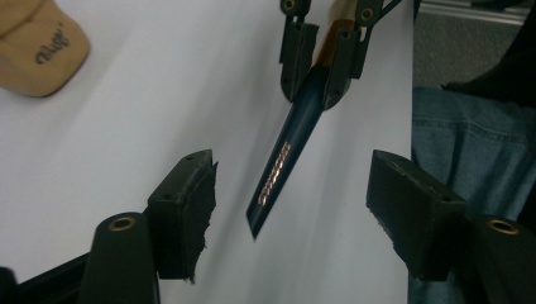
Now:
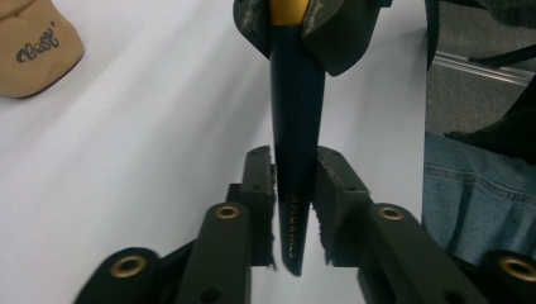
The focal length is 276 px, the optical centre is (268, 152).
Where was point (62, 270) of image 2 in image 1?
hidden
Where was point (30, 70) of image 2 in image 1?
[48, 69]
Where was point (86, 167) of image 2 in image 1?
[112, 151]
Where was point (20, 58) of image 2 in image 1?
[39, 60]
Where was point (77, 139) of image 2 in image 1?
[100, 128]
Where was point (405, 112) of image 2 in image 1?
[393, 69]
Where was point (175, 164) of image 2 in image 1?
[188, 139]
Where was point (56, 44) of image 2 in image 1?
[66, 43]
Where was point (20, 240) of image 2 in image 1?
[71, 215]
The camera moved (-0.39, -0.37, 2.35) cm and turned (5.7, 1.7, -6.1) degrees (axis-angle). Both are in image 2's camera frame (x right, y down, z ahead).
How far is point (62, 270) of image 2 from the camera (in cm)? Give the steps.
Same point in image 1: hidden, so can't triangulate
Estimated depth ≈ 16.1 cm
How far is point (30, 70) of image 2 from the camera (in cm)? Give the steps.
Same point in image 1: (48, 69)
Lens distortion: small
With the camera's turn undone = (48, 69) rotated by (-5.7, -1.7, 6.1) degrees = (50, 74)
Parallax in x = 50 − 30 = 20 px
Pixels from centre = 50 − 268 = -218 px
Depth = (focal length × move right − pixels from centre × move ahead) ÷ parallax = (276 × (-0.39) − (-218) × 2.35) ÷ 20 = (-107.64 − (-512.3)) ÷ 20 = 404.66 ÷ 20 = 20.2 cm
